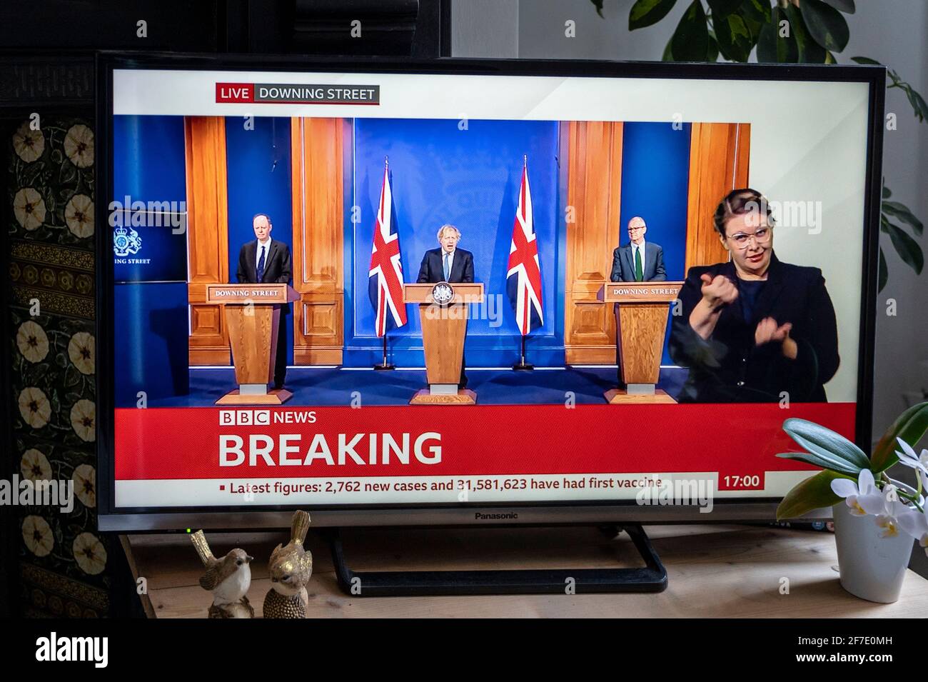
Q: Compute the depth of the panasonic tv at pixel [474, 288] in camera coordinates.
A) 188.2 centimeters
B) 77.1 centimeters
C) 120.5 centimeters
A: C
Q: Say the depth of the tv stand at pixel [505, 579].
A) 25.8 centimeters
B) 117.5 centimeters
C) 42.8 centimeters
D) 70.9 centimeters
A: B
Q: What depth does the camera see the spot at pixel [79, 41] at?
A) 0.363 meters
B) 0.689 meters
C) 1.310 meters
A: C
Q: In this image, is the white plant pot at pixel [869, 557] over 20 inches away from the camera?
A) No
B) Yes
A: B
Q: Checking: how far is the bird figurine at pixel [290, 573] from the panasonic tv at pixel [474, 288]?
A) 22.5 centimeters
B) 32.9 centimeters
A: B
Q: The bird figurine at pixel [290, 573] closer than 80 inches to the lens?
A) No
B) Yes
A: B
